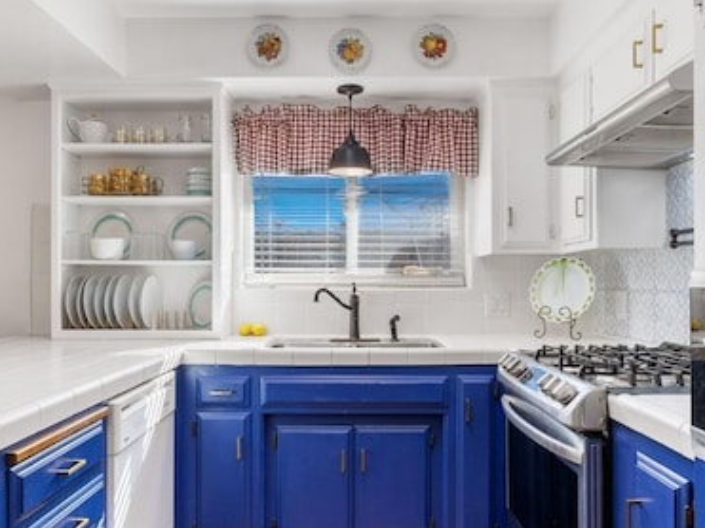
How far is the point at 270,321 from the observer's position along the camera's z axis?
334 cm

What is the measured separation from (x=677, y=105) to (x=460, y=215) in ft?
5.70

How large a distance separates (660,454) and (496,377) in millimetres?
1172

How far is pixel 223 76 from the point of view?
9.86 feet

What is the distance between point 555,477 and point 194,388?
146 cm

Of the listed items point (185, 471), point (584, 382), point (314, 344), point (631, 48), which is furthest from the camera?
point (314, 344)

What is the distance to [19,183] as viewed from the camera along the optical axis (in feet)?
10.6

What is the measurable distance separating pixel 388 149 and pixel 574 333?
4.36ft

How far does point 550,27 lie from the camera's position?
296 cm

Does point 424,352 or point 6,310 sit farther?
point 6,310

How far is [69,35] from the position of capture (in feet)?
8.13

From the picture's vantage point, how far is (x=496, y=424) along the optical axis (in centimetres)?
256

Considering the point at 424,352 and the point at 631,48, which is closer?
the point at 631,48

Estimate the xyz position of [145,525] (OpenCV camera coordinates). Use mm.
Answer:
(-714, 902, 2182)

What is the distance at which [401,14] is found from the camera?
2.95 meters

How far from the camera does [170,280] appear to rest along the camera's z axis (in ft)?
10.8

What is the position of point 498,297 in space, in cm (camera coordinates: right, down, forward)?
(76, 18, 332)

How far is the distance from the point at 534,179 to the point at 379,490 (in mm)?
1572

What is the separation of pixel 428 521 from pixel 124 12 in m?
2.58

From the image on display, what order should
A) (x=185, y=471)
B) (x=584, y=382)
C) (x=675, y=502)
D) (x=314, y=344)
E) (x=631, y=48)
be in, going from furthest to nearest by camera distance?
(x=314, y=344) → (x=185, y=471) → (x=631, y=48) → (x=584, y=382) → (x=675, y=502)

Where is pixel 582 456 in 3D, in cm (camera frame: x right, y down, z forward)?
(61, 51, 166)

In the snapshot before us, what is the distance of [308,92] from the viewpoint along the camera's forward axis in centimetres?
326

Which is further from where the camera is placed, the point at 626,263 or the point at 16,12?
the point at 626,263
